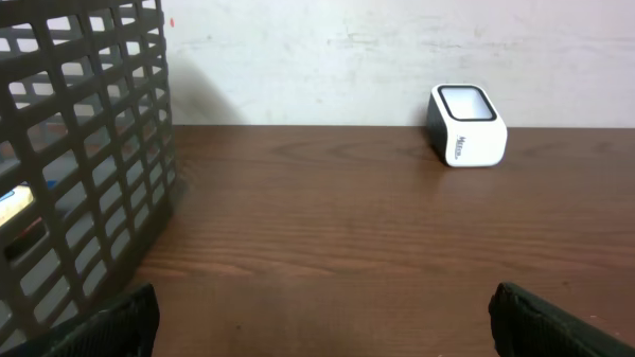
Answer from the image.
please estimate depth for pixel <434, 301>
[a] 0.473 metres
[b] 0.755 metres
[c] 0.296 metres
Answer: [c]
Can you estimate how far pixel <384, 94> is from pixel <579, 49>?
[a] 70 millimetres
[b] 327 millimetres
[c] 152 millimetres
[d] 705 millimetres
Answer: [b]
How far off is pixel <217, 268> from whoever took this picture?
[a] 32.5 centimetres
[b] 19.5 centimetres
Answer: [a]
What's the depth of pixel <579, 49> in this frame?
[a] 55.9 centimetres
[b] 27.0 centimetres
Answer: [a]
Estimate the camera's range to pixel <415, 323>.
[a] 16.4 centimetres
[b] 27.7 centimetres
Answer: [b]
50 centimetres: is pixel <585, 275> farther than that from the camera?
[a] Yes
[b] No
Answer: [b]
